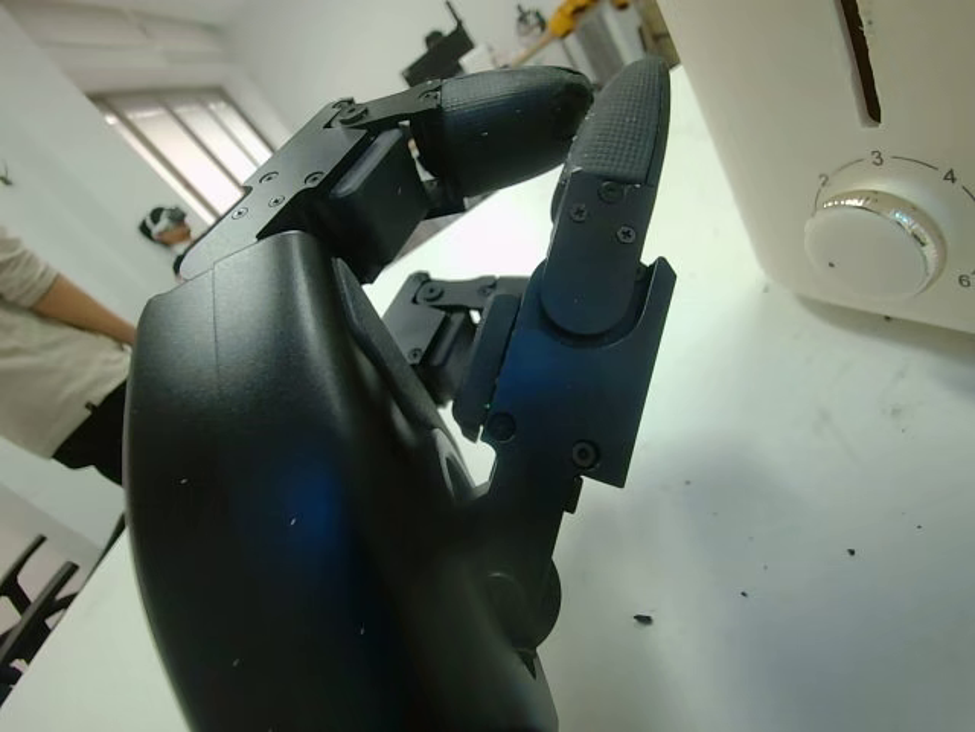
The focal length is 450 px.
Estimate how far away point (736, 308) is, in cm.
18.7
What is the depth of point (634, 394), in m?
0.075
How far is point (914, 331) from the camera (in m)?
0.136
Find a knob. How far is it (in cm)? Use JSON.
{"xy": [872, 243], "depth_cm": 10.2}
